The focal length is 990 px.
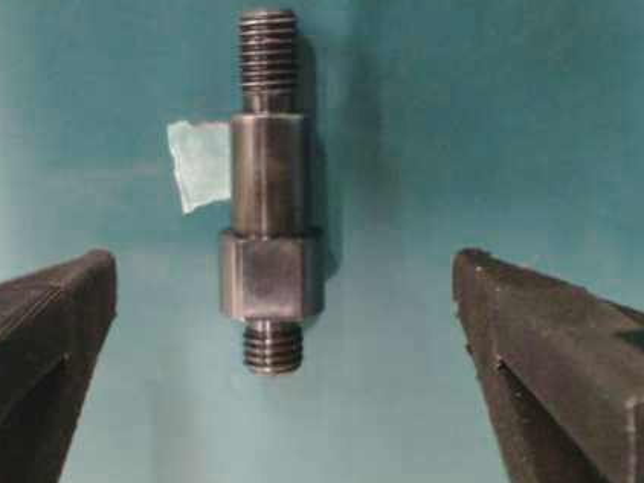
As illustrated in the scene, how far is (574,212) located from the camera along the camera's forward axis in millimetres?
193

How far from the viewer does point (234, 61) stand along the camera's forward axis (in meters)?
0.184

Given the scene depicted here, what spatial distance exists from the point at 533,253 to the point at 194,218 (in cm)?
6.7

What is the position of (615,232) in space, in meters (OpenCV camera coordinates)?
(0.057, -0.002, 0.195)

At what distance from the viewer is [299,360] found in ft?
0.624

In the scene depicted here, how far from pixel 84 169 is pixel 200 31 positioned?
3.4 cm

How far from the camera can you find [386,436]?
201 mm

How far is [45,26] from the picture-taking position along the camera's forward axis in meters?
0.178

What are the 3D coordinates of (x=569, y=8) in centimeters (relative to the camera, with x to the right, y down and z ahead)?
(4.5, -4.3, 18.3)

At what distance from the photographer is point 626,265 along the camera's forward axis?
19.7cm

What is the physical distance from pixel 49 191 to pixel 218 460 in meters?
0.063

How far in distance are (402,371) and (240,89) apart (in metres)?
0.064

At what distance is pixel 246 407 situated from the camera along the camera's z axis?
0.197 m

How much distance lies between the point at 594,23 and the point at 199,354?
98 millimetres

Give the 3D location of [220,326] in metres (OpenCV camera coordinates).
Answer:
(-0.020, 0.017, 0.195)

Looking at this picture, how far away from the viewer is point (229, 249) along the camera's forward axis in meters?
0.181

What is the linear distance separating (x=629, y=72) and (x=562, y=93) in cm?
1.3

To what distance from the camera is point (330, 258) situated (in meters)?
0.193
